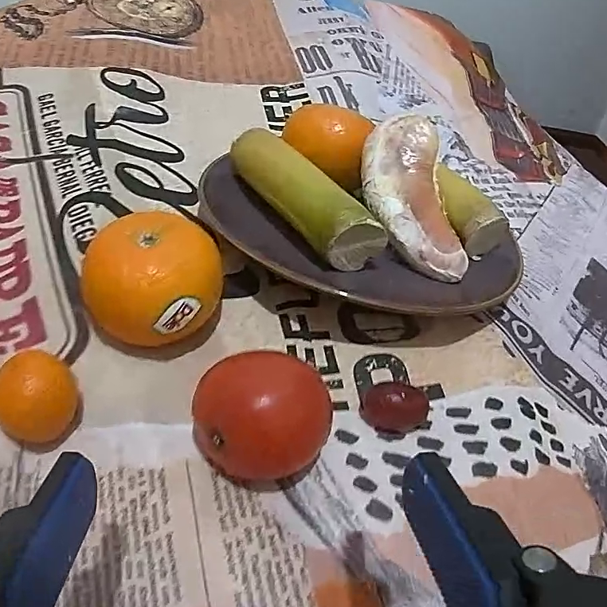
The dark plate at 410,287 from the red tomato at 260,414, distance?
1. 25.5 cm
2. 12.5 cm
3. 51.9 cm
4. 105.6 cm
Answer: 2
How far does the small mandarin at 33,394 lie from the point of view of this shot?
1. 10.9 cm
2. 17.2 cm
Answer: 2
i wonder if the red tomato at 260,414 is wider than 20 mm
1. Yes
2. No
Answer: 1
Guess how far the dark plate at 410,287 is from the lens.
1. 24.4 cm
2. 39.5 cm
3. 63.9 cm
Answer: 1
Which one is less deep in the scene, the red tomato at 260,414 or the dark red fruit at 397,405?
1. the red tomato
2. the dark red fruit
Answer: 1
